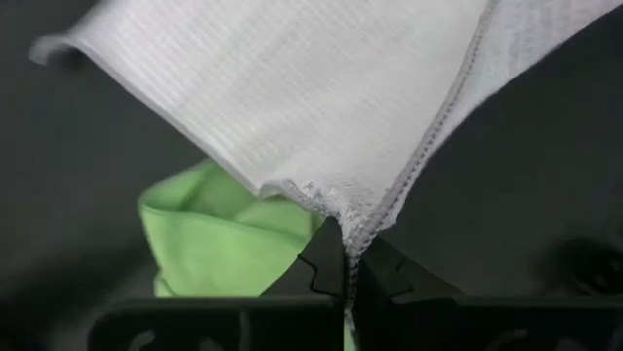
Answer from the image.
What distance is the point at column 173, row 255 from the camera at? 25.5 cm
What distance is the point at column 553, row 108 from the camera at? 27.7 cm
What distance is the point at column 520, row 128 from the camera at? 27.9 cm
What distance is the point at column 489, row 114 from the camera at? 27.7 cm
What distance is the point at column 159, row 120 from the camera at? 27.9 cm
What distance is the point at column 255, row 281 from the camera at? 25.8 cm
